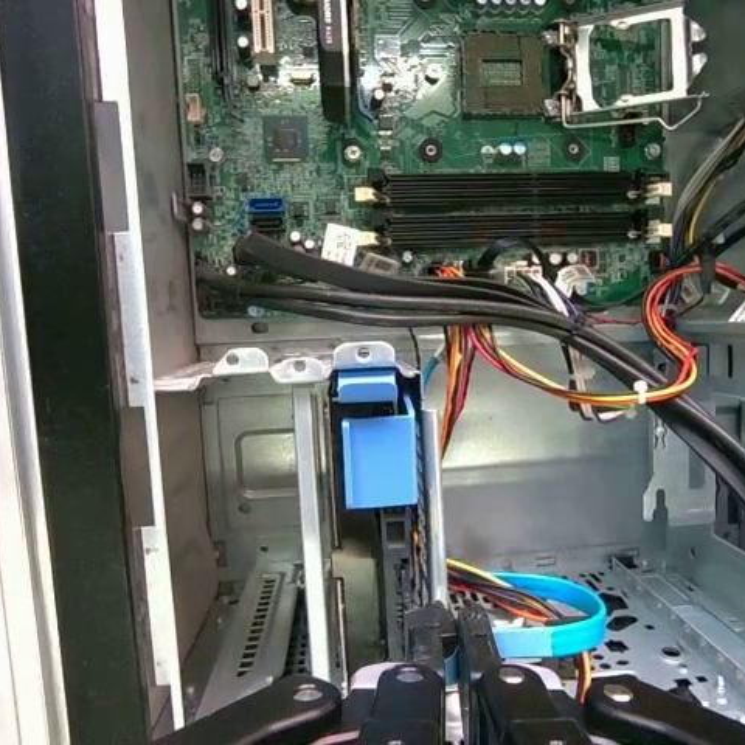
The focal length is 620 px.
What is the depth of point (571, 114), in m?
0.312
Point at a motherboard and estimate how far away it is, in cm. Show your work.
Position in the image: (384, 135)
Edges: (183, 151), (661, 151)
Size in the image = 661 − 183 = 478 px
True size ≈ 24.4 cm
Distance from the camera = focal length × true size ÷ size in the image = 620 × 24.4 ÷ 478 = 31.6 cm
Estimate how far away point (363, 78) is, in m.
0.304
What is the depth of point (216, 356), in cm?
31.4
